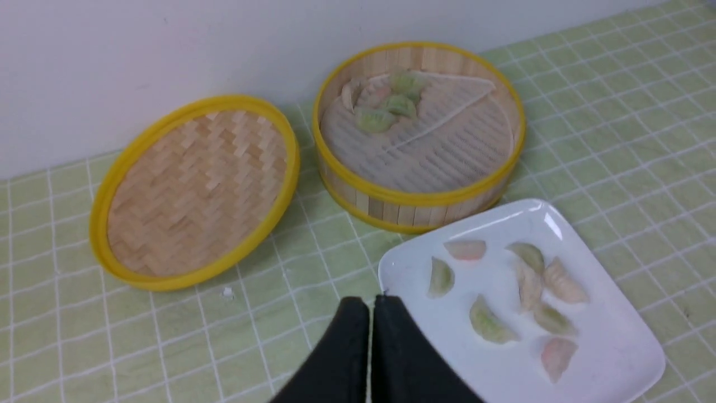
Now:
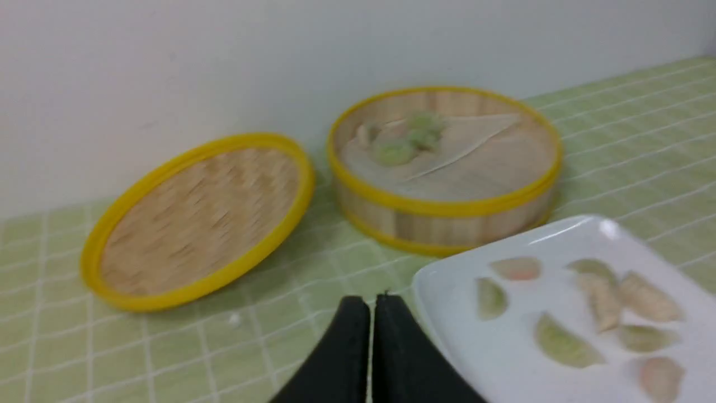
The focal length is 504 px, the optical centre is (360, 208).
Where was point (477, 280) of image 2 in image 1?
[432, 259]
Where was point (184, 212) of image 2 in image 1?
[178, 178]
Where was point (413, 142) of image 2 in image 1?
[393, 110]
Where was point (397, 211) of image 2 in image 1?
[371, 197]
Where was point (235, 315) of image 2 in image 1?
[228, 289]
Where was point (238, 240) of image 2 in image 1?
[230, 219]
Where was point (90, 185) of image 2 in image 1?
[86, 145]
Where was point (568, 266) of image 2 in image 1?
[508, 247]
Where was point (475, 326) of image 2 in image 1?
[430, 301]
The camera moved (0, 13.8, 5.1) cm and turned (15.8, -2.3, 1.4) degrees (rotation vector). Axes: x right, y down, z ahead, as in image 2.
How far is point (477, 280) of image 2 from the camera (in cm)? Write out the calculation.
In image 1: (432, 259)
Lens distortion: small
Corrected for the turn = (432, 259) rotated by (-15.8, 2.3, -1.4) degrees = (462, 406)
Shift in y = 406 − 280 = 126 px
Pixels from centre = 406 − 208 = 198 px
Depth = (focal length × move down − pixels from centre × move ahead) ÷ shift = (504 × 13.8 − 198 × 5.1) ÷ 126 = (6955.2 − 1009.8) ÷ 126 = 5945.4 ÷ 126 = 47.2 cm
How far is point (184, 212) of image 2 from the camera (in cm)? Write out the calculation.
In image 1: (178, 178)
Lens distortion: small
Corrected for the turn = (178, 178) rotated by (-15.8, 2.3, -1.4) degrees = (198, 323)
Shift in y = 323 − 212 = 111 px
Pixels from centre = 323 − 208 = 115 px
Depth = (focal length × move down − pixels from centre × move ahead) ÷ shift = (504 × 13.8 − 115 × 5.1) ÷ 111 = (6955.2 − 586.5) ÷ 111 = 6368.7 ÷ 111 = 57.4 cm
